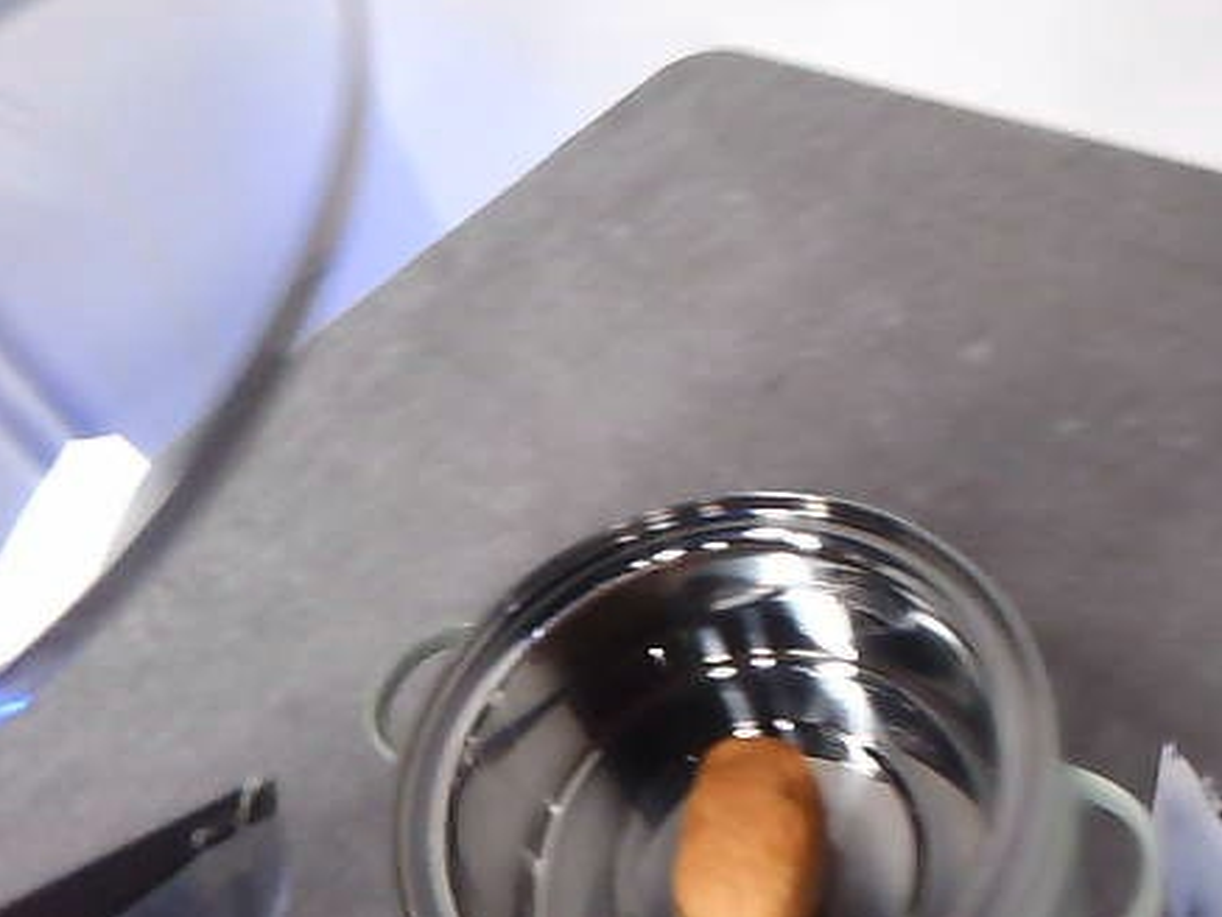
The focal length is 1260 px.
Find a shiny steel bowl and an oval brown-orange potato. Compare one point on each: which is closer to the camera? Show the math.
Shiny steel bowl: at (557, 773), depth ≈ 53.5 cm
Oval brown-orange potato: at (748, 856), depth ≈ 44.4 cm
Compare the depths: 44.4 < 53.5
Closer to the camera: oval brown-orange potato
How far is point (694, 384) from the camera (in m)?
0.767
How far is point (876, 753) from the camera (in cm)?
54.6
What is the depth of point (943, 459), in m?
0.680
